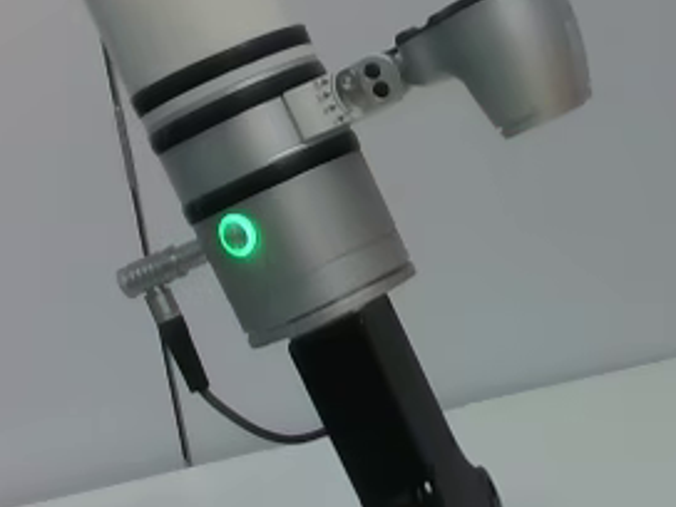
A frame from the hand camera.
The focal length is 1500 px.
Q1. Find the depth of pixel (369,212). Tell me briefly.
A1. The z-distance from the camera to pixel (369,212) is 43.4 cm.

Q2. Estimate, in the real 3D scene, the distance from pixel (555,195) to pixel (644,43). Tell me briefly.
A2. The distance from pixel (555,195) to pixel (644,43) is 10.9 cm.

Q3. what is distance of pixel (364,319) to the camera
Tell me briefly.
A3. In camera coordinates, pixel (364,319) has a depth of 43.6 cm.

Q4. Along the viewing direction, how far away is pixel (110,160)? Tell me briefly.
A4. The depth of pixel (110,160) is 87.4 cm.

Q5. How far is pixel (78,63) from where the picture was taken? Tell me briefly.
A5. The distance between the lens and pixel (78,63) is 86.3 cm.

